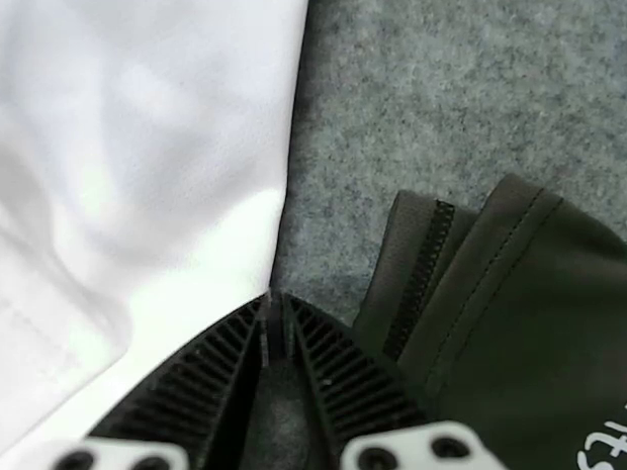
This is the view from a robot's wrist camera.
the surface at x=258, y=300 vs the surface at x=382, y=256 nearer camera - the surface at x=258, y=300
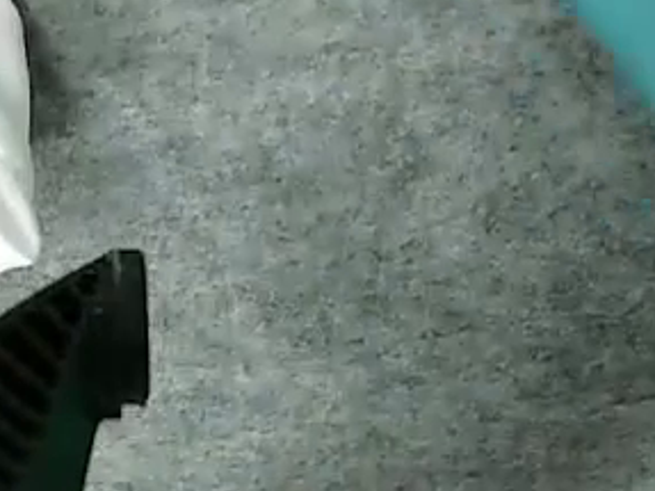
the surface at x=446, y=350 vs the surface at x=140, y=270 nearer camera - the surface at x=140, y=270
